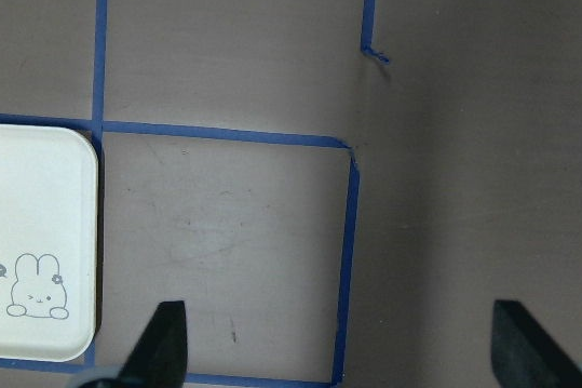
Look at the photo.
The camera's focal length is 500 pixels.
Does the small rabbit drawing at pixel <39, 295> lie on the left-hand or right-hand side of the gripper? left
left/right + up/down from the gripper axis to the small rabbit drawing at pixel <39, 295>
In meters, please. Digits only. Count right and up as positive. -0.269, -0.135
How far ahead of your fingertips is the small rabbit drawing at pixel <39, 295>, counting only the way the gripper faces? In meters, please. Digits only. 0.302
